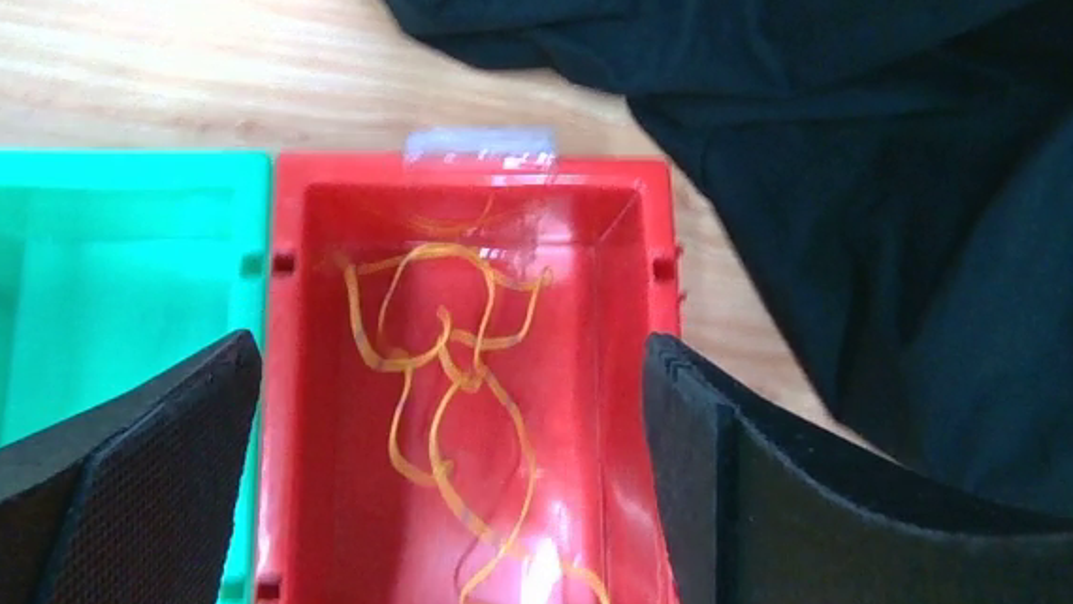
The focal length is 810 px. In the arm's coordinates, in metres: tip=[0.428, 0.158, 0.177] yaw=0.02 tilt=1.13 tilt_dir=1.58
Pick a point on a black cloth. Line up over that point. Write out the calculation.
Black cloth: pixel (927, 8)
Going straight down, the gripper lands at: (454, 409)
Offset right in the picture ≈ 0.143 m
Offset up in the picture ≈ 0.115 m
Picture right, in the arm's axes = (cos(yaw), sin(yaw)) = (cos(0.02), sin(0.02)) = (1.000, 0.020)
Picture up, in the arm's axes = (-sin(yaw), cos(yaw)) = (-0.020, 1.000)
Move = offset right × picture right + offset up × picture up = 0.143 × (1.000, 0.020) + 0.115 × (-0.020, 1.000) = (0.141, 0.118) m
Goal = tip + move = (0.428, 0.158) + (0.141, 0.118) = (0.569, 0.276) m
Length of the move = √(0.141² + 0.118²) = 0.184 m
Lined up already (within 0.02 m)? 0.184 ≥ 0.02, so no
